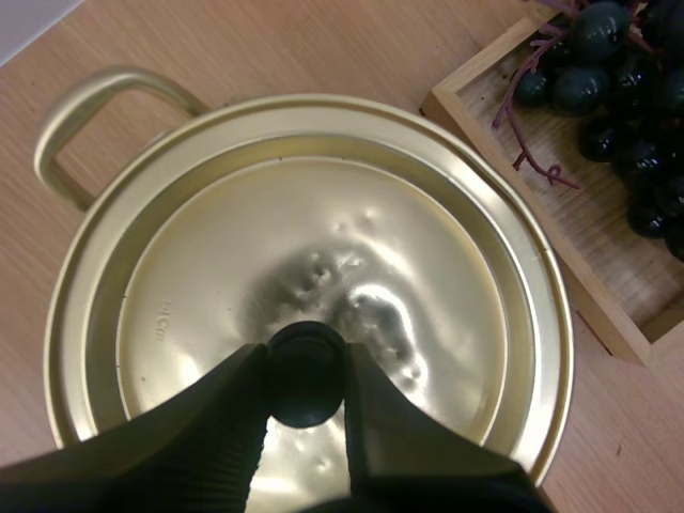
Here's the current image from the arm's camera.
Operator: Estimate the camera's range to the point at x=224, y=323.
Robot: about 14.0 cm
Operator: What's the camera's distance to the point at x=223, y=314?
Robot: about 14.0 cm
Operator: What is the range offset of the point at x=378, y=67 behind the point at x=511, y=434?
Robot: about 7.0 cm
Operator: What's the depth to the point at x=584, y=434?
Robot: about 21.2 cm
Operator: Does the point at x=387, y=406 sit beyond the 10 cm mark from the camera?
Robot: no
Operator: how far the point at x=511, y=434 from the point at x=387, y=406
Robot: about 8.3 cm
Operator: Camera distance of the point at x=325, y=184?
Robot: about 13.9 cm
